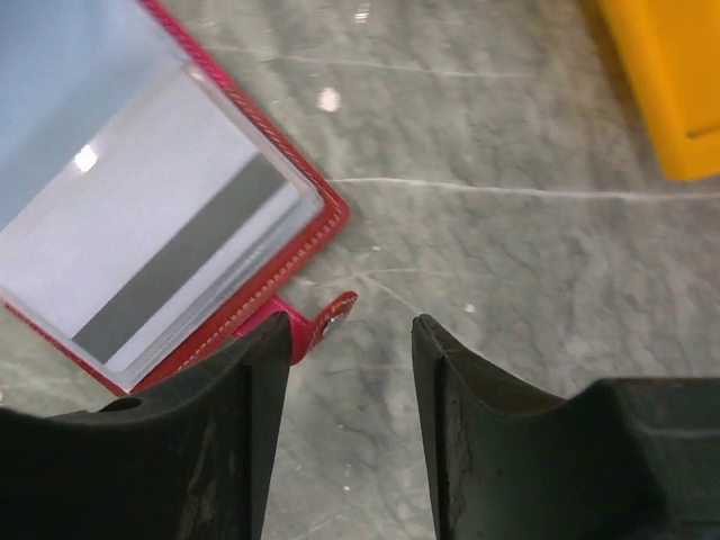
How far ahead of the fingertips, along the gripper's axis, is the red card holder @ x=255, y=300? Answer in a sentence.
The remaining forward travel before the fingers are even with the red card holder @ x=255, y=300 is 8 mm.
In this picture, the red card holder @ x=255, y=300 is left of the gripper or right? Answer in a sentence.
For alignment with the red card holder @ x=255, y=300, the direction of travel is left.
